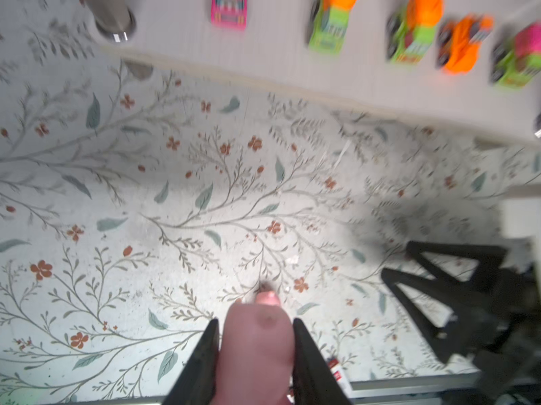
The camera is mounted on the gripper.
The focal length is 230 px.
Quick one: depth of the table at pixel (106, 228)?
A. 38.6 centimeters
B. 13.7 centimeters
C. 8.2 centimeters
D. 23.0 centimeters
D
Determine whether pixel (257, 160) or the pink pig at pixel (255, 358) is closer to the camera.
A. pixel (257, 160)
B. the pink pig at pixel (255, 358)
B
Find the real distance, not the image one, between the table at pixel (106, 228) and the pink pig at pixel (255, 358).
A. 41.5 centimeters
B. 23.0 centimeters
B
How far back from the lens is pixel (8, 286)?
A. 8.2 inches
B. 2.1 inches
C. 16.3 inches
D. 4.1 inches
A
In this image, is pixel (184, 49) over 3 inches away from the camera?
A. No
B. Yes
B
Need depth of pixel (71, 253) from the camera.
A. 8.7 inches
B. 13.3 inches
A
